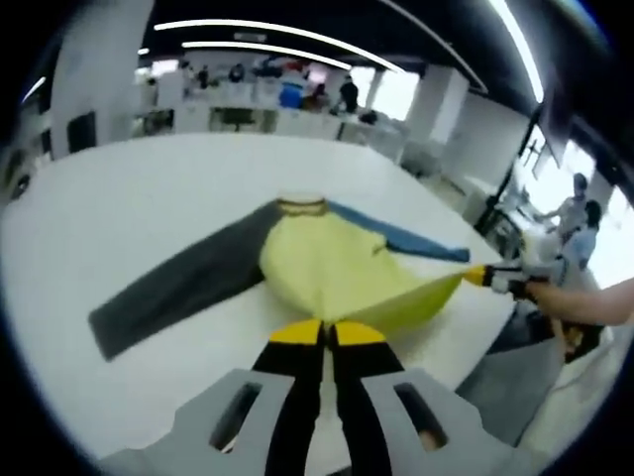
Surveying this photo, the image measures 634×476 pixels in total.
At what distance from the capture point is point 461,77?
2.836 metres

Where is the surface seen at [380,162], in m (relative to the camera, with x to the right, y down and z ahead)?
(0.296, -0.372, 1.057)

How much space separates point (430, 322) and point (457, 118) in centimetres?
496.7

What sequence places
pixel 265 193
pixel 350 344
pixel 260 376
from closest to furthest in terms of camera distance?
pixel 260 376 < pixel 350 344 < pixel 265 193

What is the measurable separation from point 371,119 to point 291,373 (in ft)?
10.566

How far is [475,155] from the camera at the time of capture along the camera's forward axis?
11.854 feet

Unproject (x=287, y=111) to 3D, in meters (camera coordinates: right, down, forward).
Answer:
(-0.415, -1.329, 2.039)

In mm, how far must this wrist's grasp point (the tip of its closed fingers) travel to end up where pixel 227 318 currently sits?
191

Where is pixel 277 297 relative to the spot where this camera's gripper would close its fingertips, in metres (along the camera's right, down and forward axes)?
(-0.068, 0.046, 0.174)

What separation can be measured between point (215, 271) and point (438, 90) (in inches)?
187.37

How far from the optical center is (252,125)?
2.788 metres

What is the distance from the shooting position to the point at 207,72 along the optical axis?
368.8cm

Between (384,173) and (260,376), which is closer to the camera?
(260,376)

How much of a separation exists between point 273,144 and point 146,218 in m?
0.647

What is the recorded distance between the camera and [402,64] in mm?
3845

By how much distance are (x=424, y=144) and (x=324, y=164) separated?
358.9cm

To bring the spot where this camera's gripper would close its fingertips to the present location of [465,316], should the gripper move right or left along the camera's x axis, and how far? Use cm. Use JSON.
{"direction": "right", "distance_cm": 29.9}

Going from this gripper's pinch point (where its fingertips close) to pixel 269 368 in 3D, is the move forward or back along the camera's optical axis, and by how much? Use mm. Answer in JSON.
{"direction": "back", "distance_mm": 57}

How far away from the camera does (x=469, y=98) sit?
3.379m

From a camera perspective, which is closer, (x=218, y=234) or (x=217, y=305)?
(x=217, y=305)

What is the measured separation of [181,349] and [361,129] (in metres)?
2.721

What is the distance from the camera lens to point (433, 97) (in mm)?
3265

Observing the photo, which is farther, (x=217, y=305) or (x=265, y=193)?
(x=265, y=193)

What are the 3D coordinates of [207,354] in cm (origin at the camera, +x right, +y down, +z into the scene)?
(-14.5, 15.1, 19.8)

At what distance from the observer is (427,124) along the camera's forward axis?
3539mm

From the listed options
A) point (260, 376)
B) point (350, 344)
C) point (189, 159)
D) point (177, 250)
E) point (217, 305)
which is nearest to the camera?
point (260, 376)

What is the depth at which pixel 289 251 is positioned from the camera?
341mm
